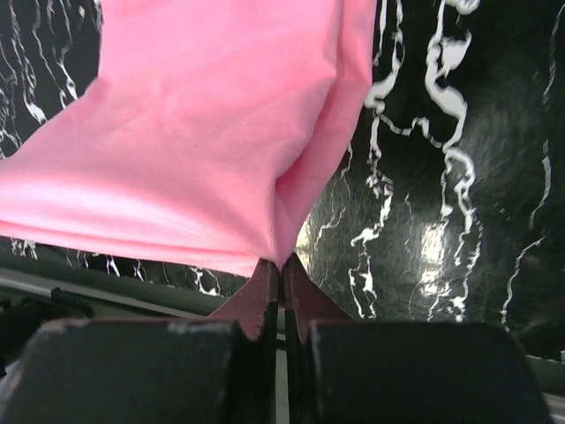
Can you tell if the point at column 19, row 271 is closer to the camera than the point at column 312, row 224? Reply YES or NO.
NO
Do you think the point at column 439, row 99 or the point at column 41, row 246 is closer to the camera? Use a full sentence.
Of the point at column 439, row 99 and the point at column 41, row 246, nearest the camera position is the point at column 439, row 99.
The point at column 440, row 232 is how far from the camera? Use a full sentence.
The point at column 440, row 232 appears at a camera distance of 9.4 inches.
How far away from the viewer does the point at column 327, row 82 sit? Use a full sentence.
The z-distance from the camera to the point at column 327, row 82 is 7.7 inches.
